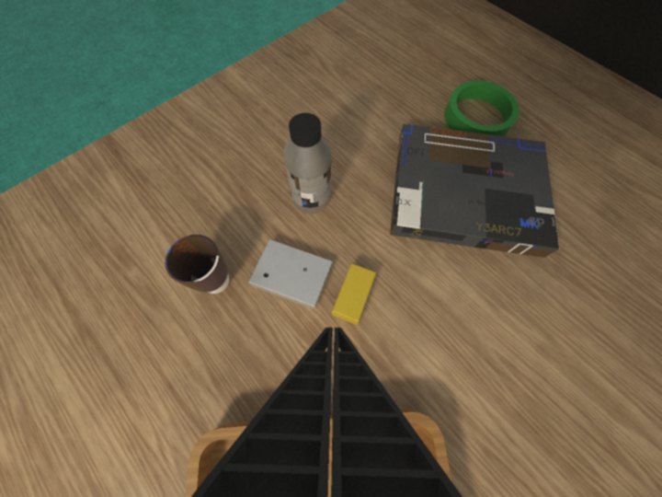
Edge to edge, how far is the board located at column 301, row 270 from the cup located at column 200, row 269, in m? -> 0.022
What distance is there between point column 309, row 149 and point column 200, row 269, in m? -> 0.177
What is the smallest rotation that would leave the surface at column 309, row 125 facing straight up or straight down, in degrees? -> 0
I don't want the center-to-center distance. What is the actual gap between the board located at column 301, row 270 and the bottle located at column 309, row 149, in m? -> 0.053
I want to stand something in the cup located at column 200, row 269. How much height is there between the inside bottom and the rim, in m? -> 0.066
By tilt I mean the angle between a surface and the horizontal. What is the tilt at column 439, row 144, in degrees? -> 0
